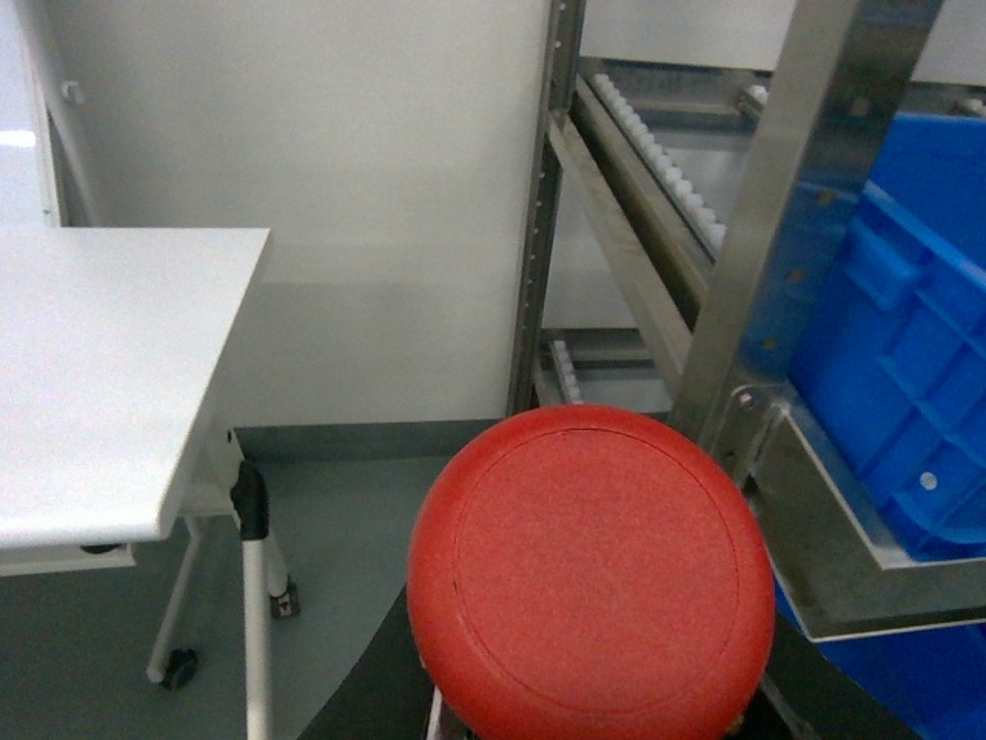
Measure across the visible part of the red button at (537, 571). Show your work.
Actual size ≈ 3.8 cm
Edges: (409, 571), (771, 571)
Size in pixels = 771 − 409 = 362 px
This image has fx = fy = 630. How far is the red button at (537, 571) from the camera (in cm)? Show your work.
Depth = focal length × actual size / size in pixels = 630 × 3.8 / 362 = 6.6 cm
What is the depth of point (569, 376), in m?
1.249
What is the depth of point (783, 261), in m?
0.390
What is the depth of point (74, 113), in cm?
74.8
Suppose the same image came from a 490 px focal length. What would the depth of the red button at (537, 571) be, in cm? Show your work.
Depth = focal length × actual size / size in pixels = 490 × 3.8 / 362 = 5.1 cm
